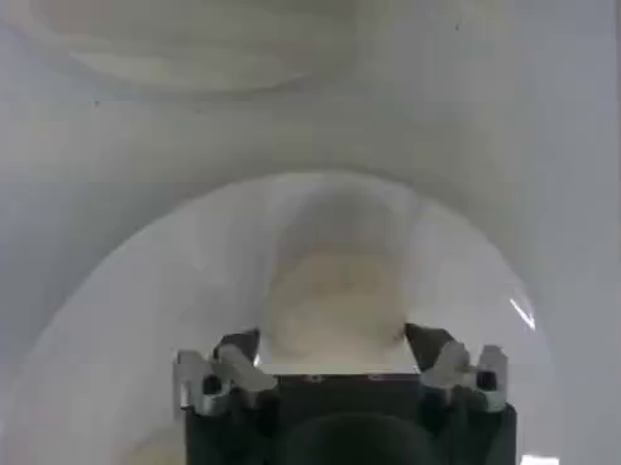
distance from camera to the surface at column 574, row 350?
29.2 centimeters, roughly.
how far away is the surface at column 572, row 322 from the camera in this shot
It's 29.2 centimeters away.
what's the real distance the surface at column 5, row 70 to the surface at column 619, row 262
roughly 41.4 centimeters
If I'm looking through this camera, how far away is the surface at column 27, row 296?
About 20.1 centimeters.
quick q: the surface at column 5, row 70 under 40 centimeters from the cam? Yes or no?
yes
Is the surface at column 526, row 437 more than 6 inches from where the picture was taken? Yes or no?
yes
